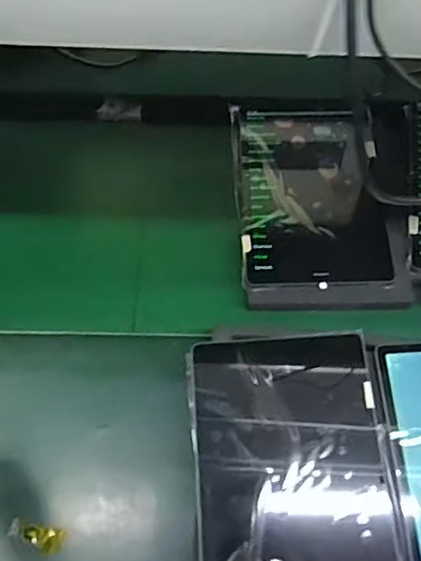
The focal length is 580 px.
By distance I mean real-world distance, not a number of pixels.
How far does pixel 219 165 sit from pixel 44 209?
0.758 ft

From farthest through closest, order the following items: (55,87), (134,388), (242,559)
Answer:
1. (55,87)
2. (134,388)
3. (242,559)

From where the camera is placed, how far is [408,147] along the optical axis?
0.660 m

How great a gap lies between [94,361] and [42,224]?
0.223 m

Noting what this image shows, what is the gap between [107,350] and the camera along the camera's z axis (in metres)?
0.625

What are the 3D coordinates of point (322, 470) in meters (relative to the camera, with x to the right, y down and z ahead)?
(0.099, 0.167, 0.514)

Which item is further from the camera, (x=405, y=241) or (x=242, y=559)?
(x=405, y=241)

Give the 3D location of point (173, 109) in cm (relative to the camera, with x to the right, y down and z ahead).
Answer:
(-4.7, -21.8, 72.4)

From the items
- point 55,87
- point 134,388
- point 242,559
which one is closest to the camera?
point 242,559

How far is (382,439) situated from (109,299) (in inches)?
15.74

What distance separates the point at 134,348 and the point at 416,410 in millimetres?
289

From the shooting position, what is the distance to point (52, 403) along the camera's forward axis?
24.36 inches

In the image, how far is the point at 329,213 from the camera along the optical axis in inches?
25.39

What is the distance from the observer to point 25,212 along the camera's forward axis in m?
0.744

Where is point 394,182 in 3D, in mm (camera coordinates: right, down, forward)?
(213, -114, 654)

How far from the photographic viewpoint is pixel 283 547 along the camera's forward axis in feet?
1.599

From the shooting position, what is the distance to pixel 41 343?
626 mm

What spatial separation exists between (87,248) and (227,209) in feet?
0.625

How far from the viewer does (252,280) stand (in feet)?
2.052

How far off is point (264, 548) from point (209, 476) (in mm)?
73

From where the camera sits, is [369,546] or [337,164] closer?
[369,546]

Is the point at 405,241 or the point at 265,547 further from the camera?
the point at 405,241

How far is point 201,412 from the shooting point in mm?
523
